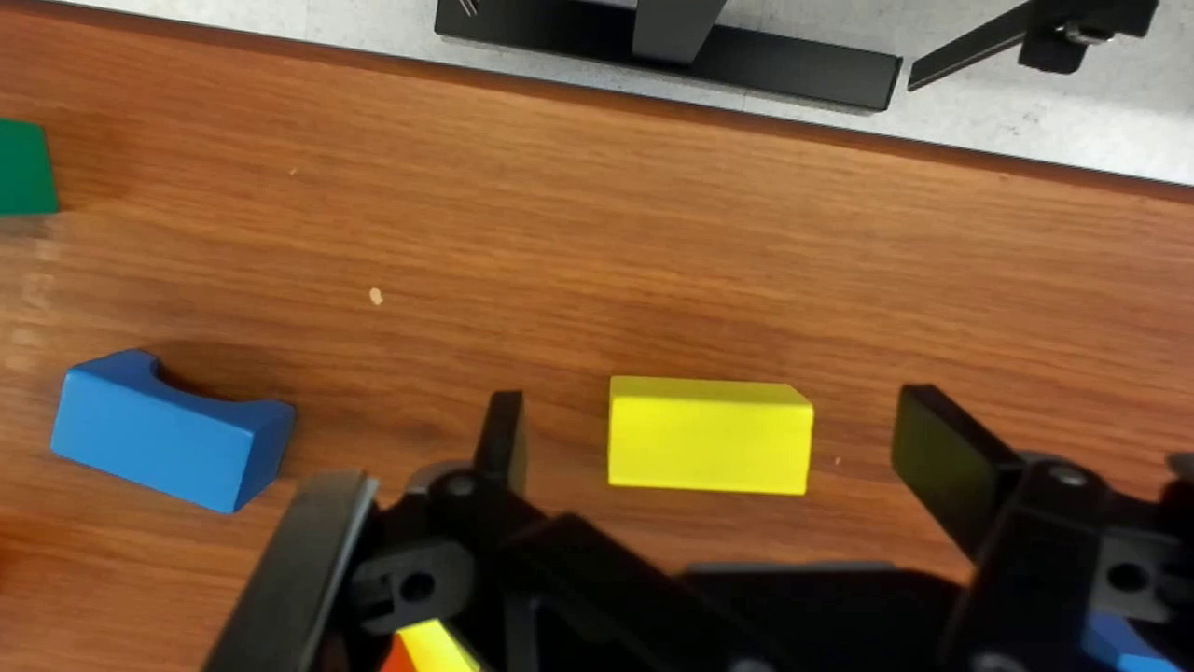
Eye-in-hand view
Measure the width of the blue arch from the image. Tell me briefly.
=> The blue arch: about 1.3 in.
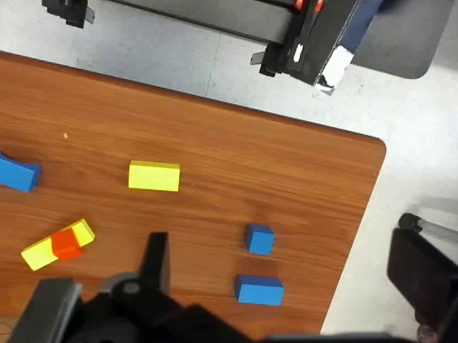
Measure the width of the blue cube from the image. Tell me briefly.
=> The blue cube: about 1.5 in.
